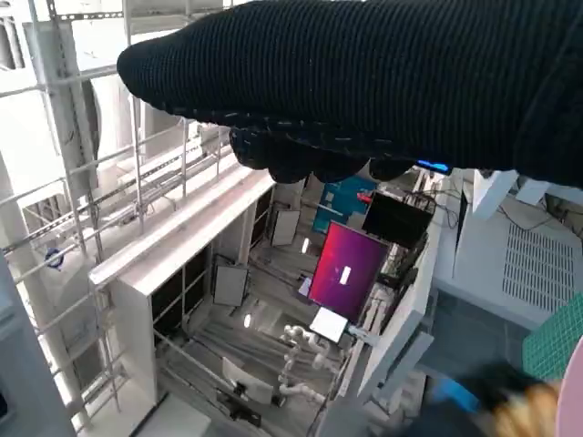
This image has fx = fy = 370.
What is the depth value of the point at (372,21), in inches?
The depth is 2.2 inches.
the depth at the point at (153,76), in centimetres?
7.3 centimetres from the camera.
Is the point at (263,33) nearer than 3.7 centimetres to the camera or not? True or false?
False.
